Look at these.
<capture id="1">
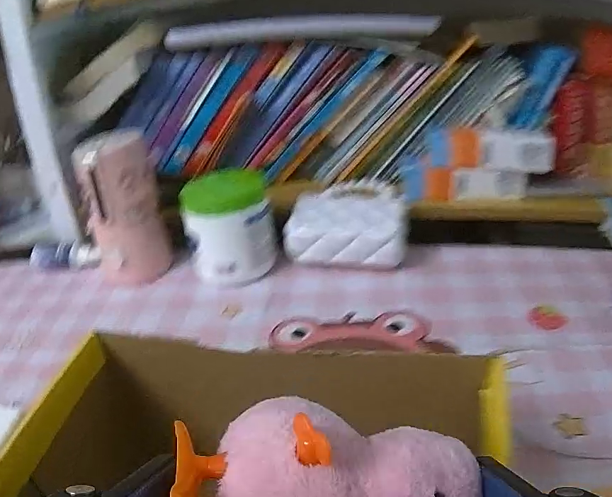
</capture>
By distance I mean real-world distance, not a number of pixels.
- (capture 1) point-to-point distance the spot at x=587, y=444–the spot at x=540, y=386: 6.8 cm
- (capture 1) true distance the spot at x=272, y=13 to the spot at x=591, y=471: 59.2 cm
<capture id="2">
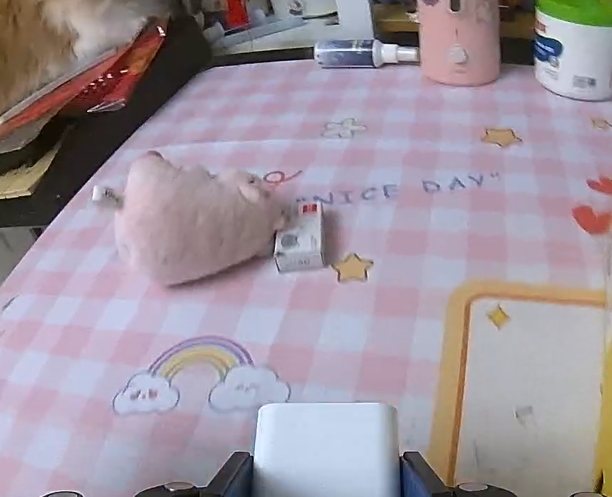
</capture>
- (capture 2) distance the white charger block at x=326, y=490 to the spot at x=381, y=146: 35.6 cm
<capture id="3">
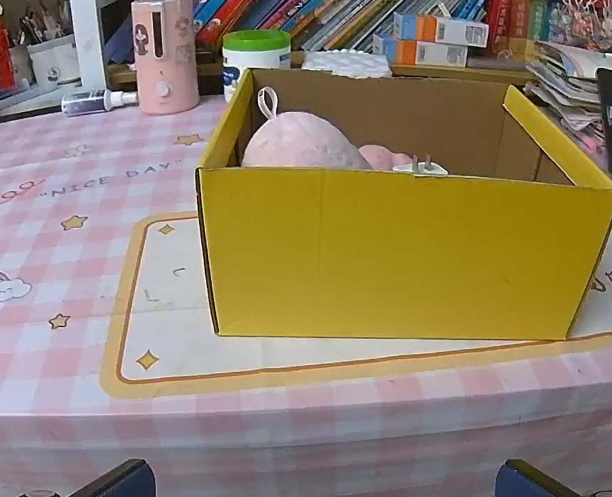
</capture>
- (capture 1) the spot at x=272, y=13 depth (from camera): 61.6 cm
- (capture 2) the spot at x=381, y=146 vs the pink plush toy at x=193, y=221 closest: the pink plush toy at x=193, y=221
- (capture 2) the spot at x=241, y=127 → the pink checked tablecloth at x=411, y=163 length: 18.3 cm
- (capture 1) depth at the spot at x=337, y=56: 60.0 cm
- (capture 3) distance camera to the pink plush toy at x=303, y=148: 30.3 cm
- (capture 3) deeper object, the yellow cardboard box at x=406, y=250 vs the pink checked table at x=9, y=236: the pink checked table
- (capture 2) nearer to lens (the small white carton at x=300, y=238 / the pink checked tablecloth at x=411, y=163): the small white carton
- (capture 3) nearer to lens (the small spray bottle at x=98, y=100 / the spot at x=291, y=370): the spot at x=291, y=370
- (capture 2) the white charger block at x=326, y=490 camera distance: 12.1 cm
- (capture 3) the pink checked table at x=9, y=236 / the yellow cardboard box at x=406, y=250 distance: 36.5 cm
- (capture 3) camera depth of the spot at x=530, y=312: 31.6 cm
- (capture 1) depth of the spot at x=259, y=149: 66.3 cm
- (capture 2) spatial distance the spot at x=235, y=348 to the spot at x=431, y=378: 11.2 cm
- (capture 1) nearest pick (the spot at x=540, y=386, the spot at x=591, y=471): the spot at x=591, y=471
